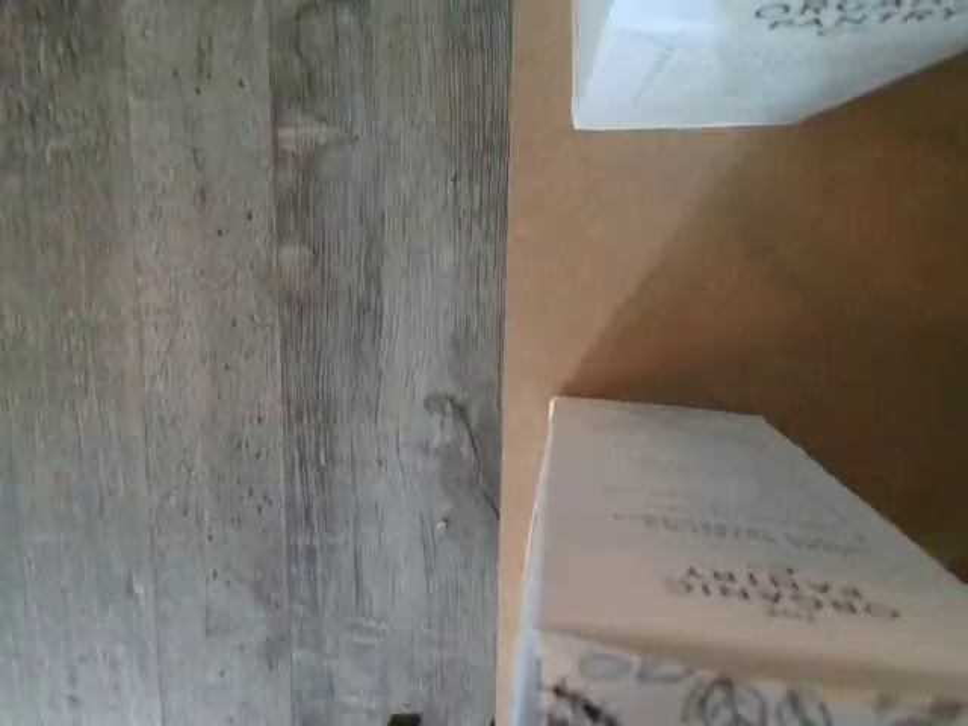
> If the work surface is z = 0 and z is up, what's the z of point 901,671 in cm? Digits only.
18.4
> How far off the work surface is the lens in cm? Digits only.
28.4
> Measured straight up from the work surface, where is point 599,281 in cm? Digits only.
0.0
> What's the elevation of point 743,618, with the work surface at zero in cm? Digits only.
17.4
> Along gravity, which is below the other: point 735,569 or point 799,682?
point 735,569
